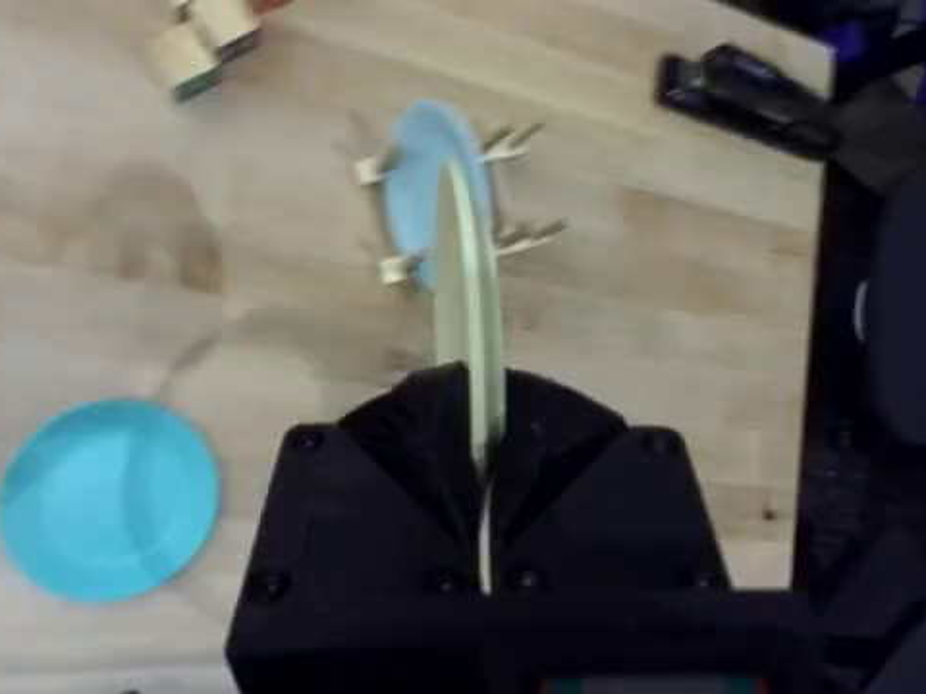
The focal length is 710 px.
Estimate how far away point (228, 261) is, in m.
0.45
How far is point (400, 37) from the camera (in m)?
0.50
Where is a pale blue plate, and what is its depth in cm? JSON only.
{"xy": [110, 484], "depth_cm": 41.0}
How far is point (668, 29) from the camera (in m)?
0.59
